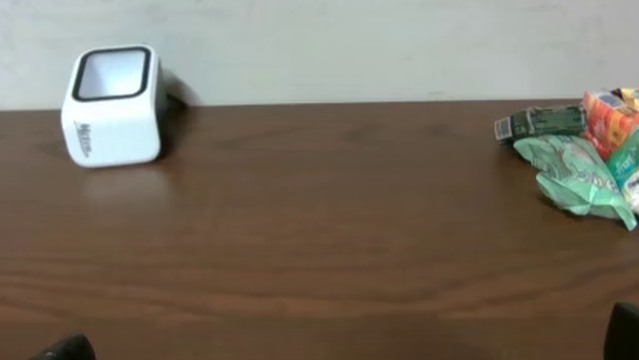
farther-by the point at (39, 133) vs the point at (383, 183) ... 11.7 cm
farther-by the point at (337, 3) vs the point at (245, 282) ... 19.6 cm
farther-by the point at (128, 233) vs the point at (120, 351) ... 10.2 cm
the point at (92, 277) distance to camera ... 36.4 cm
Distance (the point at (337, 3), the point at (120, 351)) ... 41.0 cm
